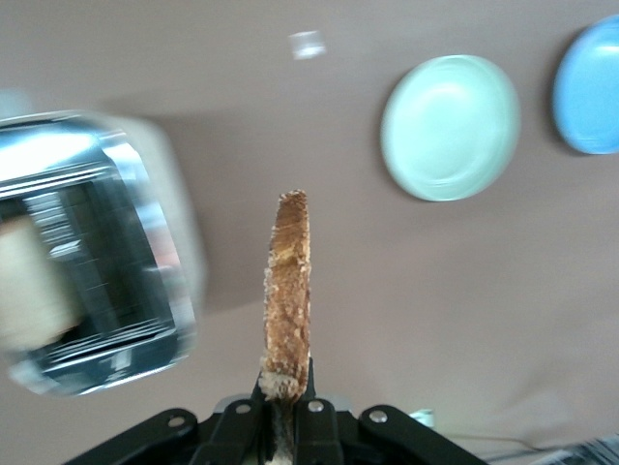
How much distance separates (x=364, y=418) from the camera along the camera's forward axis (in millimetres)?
110

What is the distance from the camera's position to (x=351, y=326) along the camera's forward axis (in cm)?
61.2

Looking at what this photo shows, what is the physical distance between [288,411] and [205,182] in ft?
1.378

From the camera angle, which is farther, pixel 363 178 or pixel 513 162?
pixel 513 162

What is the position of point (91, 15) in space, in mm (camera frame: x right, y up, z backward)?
(-249, 249, -418)

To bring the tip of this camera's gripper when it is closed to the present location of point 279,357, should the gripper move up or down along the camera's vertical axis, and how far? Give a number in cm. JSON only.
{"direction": "up", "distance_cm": 2.3}

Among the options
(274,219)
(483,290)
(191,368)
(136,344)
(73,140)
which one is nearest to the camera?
(73,140)

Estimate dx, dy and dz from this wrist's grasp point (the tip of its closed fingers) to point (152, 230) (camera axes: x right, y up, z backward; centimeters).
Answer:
(-13.0, 6.8, -16.2)

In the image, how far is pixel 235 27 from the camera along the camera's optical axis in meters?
0.453

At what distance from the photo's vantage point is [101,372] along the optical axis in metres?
0.351

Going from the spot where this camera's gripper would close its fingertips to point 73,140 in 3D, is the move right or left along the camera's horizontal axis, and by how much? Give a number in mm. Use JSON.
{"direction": "left", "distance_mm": 175}

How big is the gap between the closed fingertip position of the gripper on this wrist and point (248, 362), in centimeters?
45.7

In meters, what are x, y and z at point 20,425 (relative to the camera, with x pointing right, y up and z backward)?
(-0.421, -0.272, -0.538)

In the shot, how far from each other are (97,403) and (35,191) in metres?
0.401

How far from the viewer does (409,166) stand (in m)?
0.542

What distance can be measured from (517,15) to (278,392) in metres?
0.618

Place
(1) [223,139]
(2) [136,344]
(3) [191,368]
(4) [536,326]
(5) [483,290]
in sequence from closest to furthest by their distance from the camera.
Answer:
(2) [136,344] < (1) [223,139] < (3) [191,368] < (5) [483,290] < (4) [536,326]

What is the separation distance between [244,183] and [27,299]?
280 millimetres

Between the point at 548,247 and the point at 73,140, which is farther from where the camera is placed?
the point at 548,247

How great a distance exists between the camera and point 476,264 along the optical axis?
2.067 ft

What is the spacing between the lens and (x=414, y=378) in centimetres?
67.2

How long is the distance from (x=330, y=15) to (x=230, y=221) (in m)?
0.296

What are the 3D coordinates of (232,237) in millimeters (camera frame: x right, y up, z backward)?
(-112, -2, -527)

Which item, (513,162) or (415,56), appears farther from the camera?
(513,162)

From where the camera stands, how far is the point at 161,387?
57.0cm

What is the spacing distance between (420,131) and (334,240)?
0.656 ft

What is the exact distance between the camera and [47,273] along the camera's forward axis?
318mm
